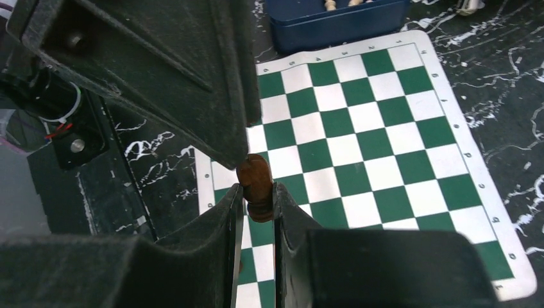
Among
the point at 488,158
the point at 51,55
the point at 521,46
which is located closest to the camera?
the point at 51,55

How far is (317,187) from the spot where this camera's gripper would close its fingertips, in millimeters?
188

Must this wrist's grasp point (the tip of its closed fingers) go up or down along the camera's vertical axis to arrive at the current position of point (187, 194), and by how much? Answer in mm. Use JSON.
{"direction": "down", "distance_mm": 29}

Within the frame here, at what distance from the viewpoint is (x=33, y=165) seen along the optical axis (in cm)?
38.6

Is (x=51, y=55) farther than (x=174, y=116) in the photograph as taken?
No

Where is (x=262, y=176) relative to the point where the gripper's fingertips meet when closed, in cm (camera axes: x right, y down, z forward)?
(0.3, -0.8, -1.0)

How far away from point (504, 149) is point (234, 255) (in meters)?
0.36

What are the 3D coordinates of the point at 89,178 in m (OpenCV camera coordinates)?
(-0.246, 0.028, 0.371)

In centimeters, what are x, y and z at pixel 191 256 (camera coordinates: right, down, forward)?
(-1.4, 1.7, 4.7)

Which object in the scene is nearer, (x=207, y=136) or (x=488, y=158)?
(x=207, y=136)

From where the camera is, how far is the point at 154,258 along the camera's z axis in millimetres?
40

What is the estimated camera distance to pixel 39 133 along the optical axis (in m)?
0.40

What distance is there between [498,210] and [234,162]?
1.048 ft

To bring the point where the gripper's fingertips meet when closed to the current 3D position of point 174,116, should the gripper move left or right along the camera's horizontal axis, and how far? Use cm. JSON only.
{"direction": "left", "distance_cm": 3.1}

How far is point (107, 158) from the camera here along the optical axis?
0.38 metres

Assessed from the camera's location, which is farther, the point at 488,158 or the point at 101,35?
the point at 488,158

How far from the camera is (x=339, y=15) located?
33.7 centimetres

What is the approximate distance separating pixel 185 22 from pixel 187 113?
0.03 metres

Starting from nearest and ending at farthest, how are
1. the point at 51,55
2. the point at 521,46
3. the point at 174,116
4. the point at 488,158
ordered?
1. the point at 51,55
2. the point at 174,116
3. the point at 488,158
4. the point at 521,46

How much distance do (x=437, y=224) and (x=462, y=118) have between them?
13.4 cm

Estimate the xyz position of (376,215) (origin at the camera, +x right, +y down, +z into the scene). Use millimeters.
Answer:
(116, 66, 309)

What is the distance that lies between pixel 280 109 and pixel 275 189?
245 millimetres

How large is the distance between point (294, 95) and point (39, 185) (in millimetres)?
368

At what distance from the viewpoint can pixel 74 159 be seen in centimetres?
37.8

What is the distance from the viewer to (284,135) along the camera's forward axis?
0.35 metres

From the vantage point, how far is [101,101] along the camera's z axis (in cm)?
40.4

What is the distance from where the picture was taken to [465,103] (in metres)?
0.34
